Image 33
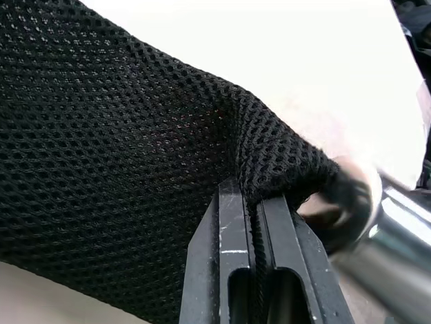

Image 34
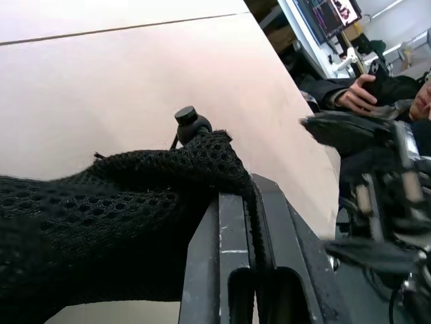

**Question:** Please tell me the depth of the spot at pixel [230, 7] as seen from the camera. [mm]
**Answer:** ~466 mm

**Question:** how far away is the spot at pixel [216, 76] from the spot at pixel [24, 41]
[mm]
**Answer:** ~204 mm

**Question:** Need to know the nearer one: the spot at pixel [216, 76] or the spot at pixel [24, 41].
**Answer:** The spot at pixel [24, 41]

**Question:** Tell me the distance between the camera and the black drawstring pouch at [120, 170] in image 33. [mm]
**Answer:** ~93 mm

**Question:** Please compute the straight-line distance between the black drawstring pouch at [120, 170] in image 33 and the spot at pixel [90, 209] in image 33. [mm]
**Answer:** ~16 mm

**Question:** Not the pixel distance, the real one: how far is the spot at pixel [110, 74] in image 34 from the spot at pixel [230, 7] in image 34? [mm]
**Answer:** ~338 mm

